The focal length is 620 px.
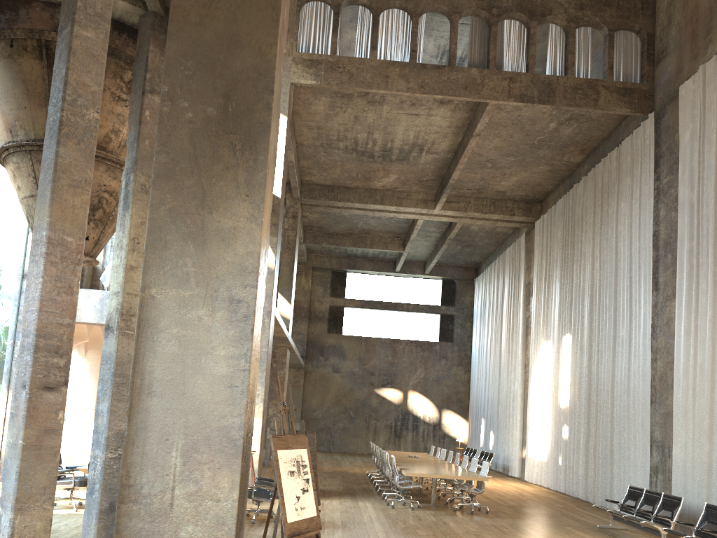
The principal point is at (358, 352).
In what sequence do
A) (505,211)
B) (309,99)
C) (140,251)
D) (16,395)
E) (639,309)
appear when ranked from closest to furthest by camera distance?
1. (16,395)
2. (140,251)
3. (639,309)
4. (309,99)
5. (505,211)

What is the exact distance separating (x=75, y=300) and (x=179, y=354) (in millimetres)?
1012

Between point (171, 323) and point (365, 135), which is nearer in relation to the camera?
point (171, 323)

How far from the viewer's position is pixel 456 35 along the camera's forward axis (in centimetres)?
1351

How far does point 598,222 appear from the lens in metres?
15.7

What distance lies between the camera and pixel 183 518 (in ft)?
18.3

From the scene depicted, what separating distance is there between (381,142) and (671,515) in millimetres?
11938

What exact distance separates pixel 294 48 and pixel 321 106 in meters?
2.10

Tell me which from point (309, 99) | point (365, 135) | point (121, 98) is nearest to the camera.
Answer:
point (121, 98)

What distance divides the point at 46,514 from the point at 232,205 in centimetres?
315

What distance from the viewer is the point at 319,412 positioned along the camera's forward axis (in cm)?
2921

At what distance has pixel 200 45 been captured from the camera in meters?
6.04

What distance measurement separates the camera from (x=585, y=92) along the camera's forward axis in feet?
44.3

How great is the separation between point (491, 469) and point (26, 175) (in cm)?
2052

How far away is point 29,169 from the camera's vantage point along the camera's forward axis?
7910 mm

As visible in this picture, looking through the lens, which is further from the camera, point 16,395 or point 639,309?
point 639,309

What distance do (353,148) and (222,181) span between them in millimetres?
12489

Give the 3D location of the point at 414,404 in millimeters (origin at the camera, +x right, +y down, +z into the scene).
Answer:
(2698, 2503, 29459)

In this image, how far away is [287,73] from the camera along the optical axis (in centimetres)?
1325

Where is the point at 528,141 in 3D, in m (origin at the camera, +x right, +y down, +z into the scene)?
(4.56, -5.63, 16.46)

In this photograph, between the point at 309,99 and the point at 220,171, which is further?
the point at 309,99

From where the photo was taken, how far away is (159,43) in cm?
725

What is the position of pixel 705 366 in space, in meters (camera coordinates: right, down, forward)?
(6.06, 0.25, 10.74)
